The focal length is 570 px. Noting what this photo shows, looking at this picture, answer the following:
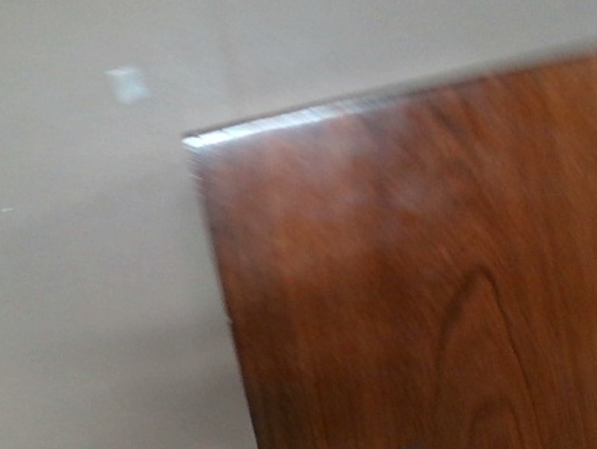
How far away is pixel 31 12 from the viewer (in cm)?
51.4

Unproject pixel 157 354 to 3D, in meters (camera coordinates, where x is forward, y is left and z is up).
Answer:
(0.548, 0.140, -0.129)

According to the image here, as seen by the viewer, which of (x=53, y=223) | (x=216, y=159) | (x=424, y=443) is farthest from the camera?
(x=53, y=223)

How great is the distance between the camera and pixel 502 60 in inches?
22.20

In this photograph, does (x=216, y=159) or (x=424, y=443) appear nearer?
(x=216, y=159)

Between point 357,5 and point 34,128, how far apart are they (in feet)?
1.05

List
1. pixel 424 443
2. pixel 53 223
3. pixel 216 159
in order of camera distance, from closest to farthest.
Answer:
pixel 216 159, pixel 424 443, pixel 53 223

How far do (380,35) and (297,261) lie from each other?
0.969 ft

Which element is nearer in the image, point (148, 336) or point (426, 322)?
point (426, 322)

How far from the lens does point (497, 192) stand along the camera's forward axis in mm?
354

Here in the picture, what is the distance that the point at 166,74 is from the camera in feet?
1.74

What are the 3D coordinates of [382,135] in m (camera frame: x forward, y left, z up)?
(0.344, -0.048, 0.051)

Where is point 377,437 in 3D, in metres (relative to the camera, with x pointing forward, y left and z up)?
(0.357, -0.050, -0.136)

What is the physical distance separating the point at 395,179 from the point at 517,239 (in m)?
0.08

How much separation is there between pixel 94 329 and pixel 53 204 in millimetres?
128

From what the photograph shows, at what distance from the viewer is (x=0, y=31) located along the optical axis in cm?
51.2

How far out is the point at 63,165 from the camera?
0.53 metres

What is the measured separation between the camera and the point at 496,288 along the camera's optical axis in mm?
358

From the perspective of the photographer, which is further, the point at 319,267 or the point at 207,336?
the point at 207,336

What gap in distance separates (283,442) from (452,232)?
0.17 metres

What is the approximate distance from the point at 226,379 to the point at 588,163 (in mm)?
368

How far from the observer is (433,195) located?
1.148 feet

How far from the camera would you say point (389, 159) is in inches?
13.61
